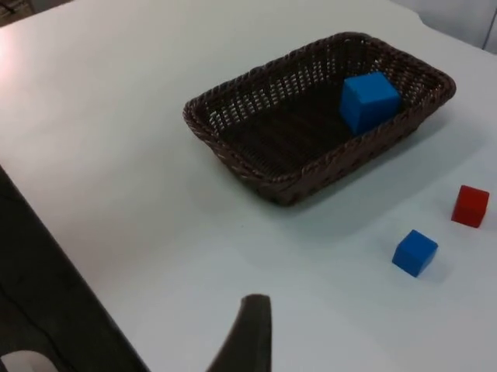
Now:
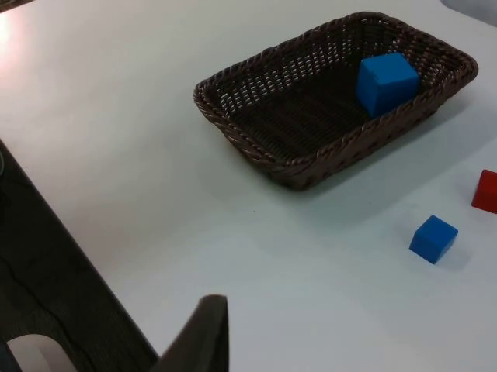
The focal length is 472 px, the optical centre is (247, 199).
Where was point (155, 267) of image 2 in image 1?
[146, 282]
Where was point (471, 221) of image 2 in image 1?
[451, 234]
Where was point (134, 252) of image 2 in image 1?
[125, 267]
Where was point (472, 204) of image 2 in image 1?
[452, 219]
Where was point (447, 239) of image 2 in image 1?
[428, 253]
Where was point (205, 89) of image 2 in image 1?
[194, 107]
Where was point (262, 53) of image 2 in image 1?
[249, 73]
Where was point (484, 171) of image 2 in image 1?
[462, 187]
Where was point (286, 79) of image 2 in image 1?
[273, 97]
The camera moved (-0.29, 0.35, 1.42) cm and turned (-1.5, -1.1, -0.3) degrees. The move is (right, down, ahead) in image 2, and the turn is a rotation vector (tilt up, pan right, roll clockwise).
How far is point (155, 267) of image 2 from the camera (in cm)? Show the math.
Same point in image 1: (146, 282)
Lens distortion: small
Without the rotation = (146, 282) rotated by (1.5, 1.1, 0.3) degrees = (155, 269)
Disparity in y = 269 - 267 = 2 px, too small to triangulate
Estimated depth ≈ 45.8 cm
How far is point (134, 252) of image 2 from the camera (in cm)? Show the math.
Same point in image 1: (125, 267)
Lens distortion: small
Without the rotation = (125, 267) rotated by (1.5, 1.1, 0.3) degrees = (135, 254)
Disparity in y = 254 - 252 = 2 px, too small to triangulate
Estimated depth ≈ 47.1 cm
